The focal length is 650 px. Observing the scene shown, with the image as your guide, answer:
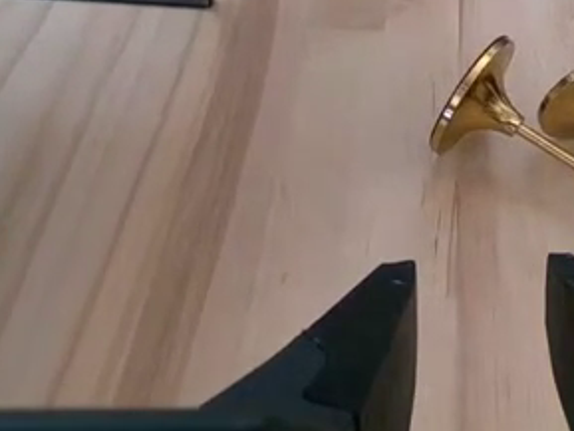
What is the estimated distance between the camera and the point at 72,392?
0.933 ft

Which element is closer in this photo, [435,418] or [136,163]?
[435,418]

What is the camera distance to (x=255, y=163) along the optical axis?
338 mm

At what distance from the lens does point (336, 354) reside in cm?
7.2

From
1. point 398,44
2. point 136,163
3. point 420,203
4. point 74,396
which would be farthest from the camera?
point 398,44

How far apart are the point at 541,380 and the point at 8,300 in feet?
0.759

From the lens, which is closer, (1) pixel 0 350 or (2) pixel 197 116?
(1) pixel 0 350

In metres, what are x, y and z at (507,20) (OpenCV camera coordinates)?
(0.137, -0.122, 0.378)

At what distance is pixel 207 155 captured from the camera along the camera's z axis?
1.132 ft

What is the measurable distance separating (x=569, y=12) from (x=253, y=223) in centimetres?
24.2

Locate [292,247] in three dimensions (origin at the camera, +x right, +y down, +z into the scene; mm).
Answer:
(4, 15, 308)

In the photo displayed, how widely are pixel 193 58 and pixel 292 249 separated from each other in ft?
0.471

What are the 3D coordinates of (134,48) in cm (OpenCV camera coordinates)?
(-8.6, -9.8, 39.5)

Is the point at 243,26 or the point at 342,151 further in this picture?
the point at 243,26

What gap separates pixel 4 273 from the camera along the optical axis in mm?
320

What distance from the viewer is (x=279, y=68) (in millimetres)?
375

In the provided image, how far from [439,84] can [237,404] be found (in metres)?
0.319

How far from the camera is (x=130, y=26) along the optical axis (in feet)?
1.336

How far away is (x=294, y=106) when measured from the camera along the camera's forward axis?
0.357m

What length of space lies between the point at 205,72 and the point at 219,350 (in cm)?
16.7

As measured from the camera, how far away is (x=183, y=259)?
0.312 metres

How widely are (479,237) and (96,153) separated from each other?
7.83 inches

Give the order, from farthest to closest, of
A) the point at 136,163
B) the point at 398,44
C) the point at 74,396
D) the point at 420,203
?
the point at 398,44, the point at 136,163, the point at 420,203, the point at 74,396
